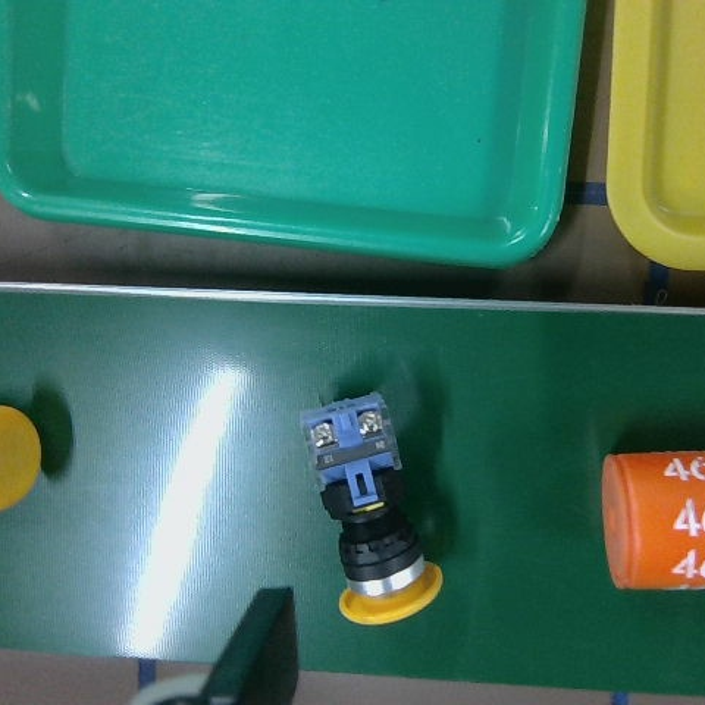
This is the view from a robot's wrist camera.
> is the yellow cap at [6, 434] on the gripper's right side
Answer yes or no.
No.
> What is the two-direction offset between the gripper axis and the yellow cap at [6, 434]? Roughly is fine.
Move 0.18 metres to the left and 0.02 metres up.
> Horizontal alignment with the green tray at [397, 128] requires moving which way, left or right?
Pretty sure it's left.
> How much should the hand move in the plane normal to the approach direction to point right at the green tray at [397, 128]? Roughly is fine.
The sideways and vertical offset from the gripper's axis to the green tray at [397, 128] is 0.04 metres to the left and 0.15 metres up.
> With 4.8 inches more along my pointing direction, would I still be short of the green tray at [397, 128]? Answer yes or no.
Yes.
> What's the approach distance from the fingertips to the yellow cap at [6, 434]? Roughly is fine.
Around 0.09 metres to go.
